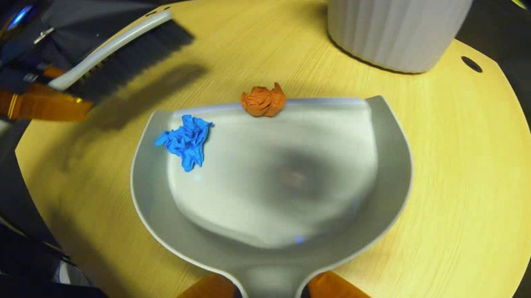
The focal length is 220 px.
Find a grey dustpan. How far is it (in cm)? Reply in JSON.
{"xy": [277, 189], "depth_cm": 15.4}
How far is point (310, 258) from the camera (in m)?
0.115
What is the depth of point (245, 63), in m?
0.256
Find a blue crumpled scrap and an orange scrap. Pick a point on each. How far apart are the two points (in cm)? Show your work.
Blue crumpled scrap: at (185, 139), depth ≈ 16.3 cm
Orange scrap: at (262, 100), depth ≈ 16.5 cm
Gap across the image ≈ 7.0 cm
Depth gap = 16.5 - 16.3 = 0.2 cm
Total distance = sqrt(gap across the image^2 + depth gap^2) = sqrt(7.0^2 + 0.2^2) = 7.0 cm
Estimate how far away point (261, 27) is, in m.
0.297
